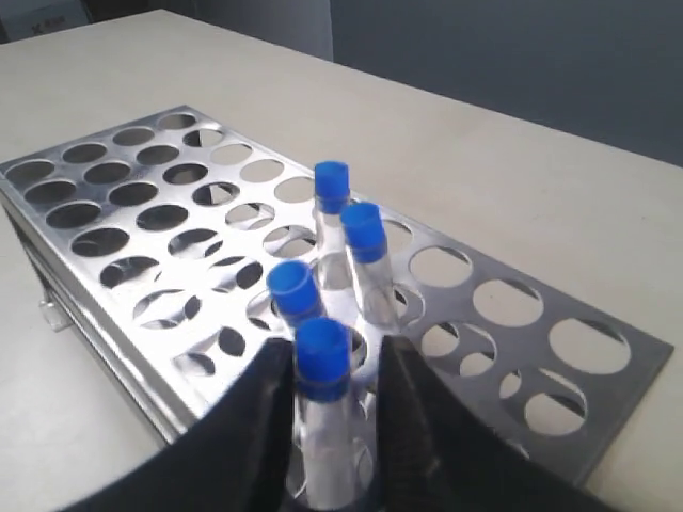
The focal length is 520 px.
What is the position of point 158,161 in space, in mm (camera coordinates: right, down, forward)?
(-90, -35, 261)

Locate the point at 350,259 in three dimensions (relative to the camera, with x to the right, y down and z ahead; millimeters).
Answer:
(3, 8, 158)

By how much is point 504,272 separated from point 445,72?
2.535 feet

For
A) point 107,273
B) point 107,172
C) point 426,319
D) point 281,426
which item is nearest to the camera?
point 281,426

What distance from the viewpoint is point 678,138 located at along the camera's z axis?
0.648 meters

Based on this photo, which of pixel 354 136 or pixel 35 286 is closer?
pixel 35 286

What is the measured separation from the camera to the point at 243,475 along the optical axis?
0.218 feet

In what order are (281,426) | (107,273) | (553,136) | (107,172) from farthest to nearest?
(553,136)
(107,172)
(107,273)
(281,426)

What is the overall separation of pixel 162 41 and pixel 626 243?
24.62 inches

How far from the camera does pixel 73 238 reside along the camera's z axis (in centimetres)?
20.5

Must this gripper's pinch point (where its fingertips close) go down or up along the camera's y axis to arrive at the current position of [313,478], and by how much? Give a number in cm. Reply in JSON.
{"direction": "down", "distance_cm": 2.4}

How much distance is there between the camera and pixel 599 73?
2.258 ft

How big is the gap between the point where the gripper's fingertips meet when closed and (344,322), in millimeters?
44

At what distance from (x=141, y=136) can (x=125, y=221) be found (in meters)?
0.083

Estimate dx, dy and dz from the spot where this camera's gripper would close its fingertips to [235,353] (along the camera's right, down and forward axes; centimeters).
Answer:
(-3.1, 0.4, 3.7)

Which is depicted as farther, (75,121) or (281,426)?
(75,121)

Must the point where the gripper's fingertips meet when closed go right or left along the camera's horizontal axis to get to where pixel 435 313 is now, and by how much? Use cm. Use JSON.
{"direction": "right", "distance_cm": 3.0}

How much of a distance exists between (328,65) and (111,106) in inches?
9.28

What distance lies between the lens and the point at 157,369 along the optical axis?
15.0cm

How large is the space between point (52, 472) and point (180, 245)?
0.109 meters

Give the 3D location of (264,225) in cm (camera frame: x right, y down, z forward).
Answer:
(-3.1, -0.3, 21.2)

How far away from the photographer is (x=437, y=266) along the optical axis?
0.307 meters

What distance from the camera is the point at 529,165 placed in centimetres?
40.2

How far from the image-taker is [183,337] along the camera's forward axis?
161 millimetres

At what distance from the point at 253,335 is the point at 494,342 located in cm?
7.2

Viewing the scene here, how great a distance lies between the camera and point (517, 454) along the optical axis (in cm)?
7.4

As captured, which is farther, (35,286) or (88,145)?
(35,286)
